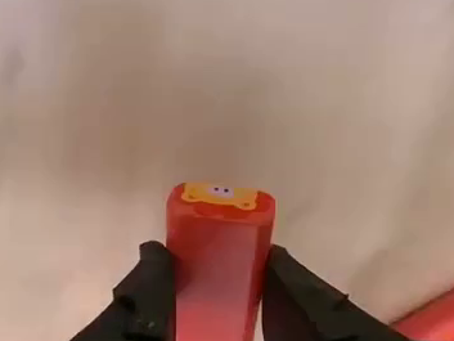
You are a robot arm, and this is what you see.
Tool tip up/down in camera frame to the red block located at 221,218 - Up.
